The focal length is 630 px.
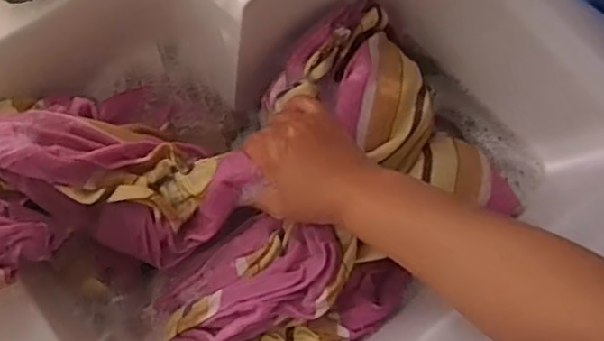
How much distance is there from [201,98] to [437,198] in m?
0.285

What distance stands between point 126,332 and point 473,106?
0.405 meters

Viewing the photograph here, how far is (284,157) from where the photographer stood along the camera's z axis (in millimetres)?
492

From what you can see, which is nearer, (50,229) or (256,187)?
(50,229)

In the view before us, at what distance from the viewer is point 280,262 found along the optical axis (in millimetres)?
520

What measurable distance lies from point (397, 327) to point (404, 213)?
0.437 feet

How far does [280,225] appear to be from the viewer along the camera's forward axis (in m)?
0.537

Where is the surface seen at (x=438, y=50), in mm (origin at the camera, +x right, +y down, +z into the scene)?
(137, -125, 666)

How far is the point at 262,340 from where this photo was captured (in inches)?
21.19

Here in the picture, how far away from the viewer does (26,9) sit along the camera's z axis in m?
0.507

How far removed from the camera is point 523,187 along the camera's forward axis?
0.637m

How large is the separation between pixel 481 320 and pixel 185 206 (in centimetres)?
23.6

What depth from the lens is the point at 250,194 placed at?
0.515m

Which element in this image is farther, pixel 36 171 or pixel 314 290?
pixel 314 290

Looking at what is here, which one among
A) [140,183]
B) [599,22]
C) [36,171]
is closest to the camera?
[36,171]

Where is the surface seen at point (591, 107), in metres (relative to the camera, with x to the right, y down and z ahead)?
(0.241, -0.055, 0.570)

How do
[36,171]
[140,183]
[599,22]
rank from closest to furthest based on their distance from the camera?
[36,171] < [140,183] < [599,22]

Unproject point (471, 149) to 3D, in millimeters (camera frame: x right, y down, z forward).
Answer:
(151, -21, 603)

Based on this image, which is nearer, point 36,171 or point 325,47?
point 36,171

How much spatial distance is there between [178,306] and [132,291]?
0.059 meters

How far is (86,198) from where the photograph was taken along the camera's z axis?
464 millimetres

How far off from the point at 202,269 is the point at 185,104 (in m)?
0.180

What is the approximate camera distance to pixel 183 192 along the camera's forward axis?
518mm
